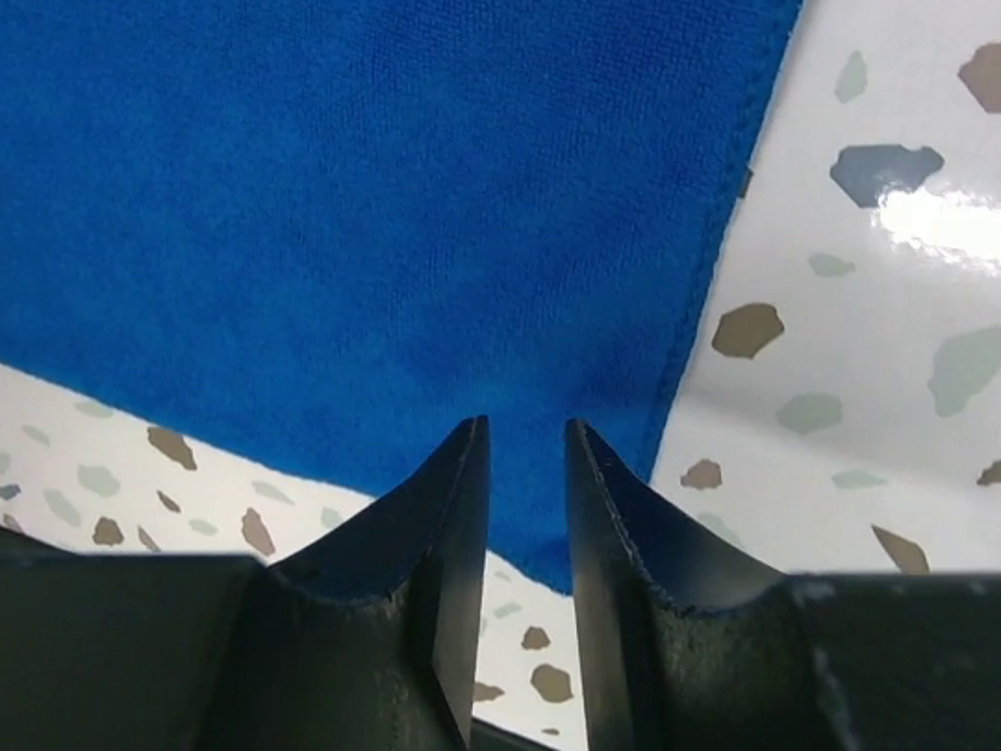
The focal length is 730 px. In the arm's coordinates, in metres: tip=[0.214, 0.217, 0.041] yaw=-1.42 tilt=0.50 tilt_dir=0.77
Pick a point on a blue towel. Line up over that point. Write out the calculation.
Blue towel: at (332, 171)
Going straight down, the gripper lands at: (563, 371)
Offset right in the image: about -0.054 m
Offset up in the image: about 0.045 m
Image right, in the arm's axes = (cos(yaw), sin(yaw)) = (cos(-1.42), sin(-1.42)) = (0.150, -0.989)
Image up, in the arm's axes = (-sin(yaw), cos(yaw)) = (0.989, 0.150)
Move = offset right * image right + offset up * image up = -0.054 * (0.150, -0.989) + 0.045 * (0.989, 0.150) = (0.036, 0.060) m
Goal = tip + move = (0.214, 0.217) + (0.036, 0.060) = (0.250, 0.277) m
Length of the move = sqrt(0.036^2 + 0.060^2) = 0.070 m
Lined up to begin with (within 0.02 m)? 0.070 >= 0.02, so no
